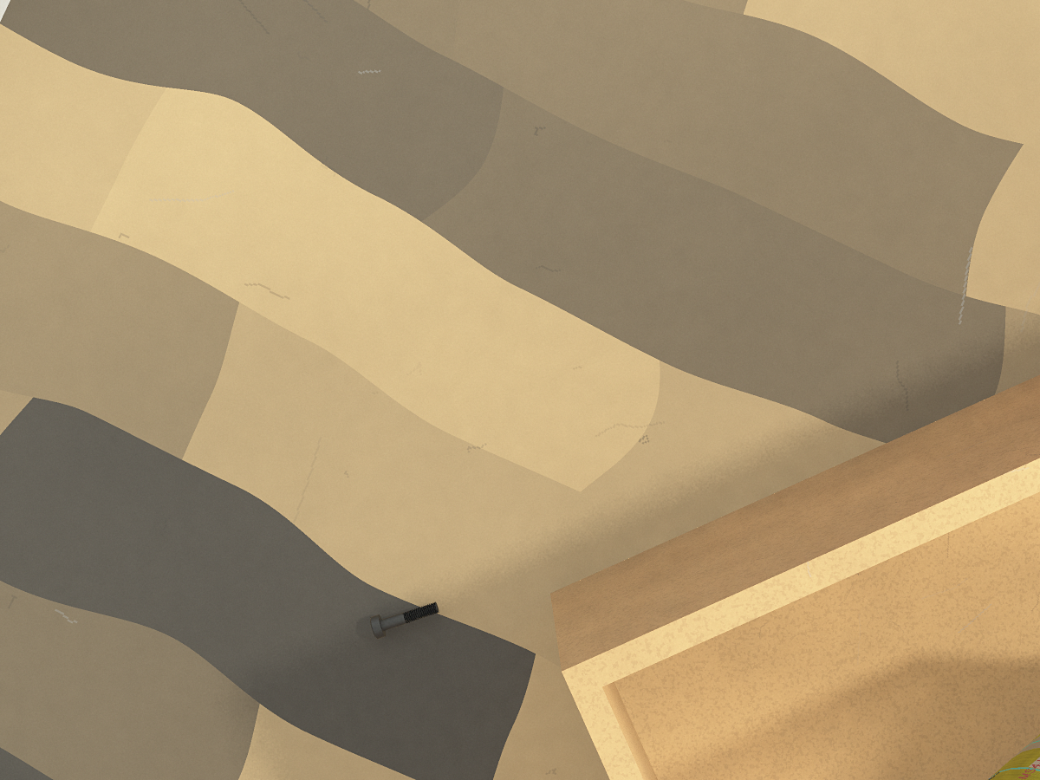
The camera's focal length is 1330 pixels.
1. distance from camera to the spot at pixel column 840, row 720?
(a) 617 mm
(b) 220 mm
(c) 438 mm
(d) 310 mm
(c)
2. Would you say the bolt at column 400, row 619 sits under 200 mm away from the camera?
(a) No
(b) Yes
(a)
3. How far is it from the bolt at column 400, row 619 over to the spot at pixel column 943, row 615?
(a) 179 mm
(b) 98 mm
(a)
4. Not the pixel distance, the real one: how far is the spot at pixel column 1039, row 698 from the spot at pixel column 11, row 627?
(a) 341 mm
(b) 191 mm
(a)
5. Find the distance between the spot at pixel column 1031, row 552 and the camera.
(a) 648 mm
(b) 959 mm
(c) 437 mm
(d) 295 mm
(c)
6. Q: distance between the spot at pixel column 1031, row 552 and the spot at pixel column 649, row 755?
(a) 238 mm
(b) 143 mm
(b)
